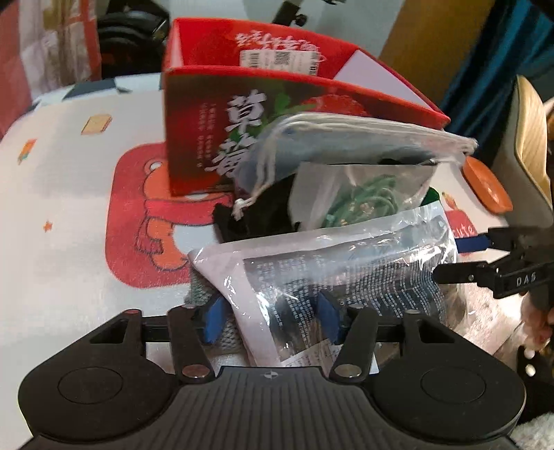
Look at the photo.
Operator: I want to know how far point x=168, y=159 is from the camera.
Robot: about 7.5 inches
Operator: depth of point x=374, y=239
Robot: about 6.5 inches
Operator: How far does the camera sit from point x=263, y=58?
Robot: about 13.1 inches
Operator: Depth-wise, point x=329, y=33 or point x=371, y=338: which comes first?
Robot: point x=371, y=338
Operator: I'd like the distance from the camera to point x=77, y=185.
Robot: about 8.2 inches
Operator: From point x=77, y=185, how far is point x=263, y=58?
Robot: about 12.4 inches
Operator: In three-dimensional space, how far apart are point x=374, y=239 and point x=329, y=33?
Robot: about 46.0 inches
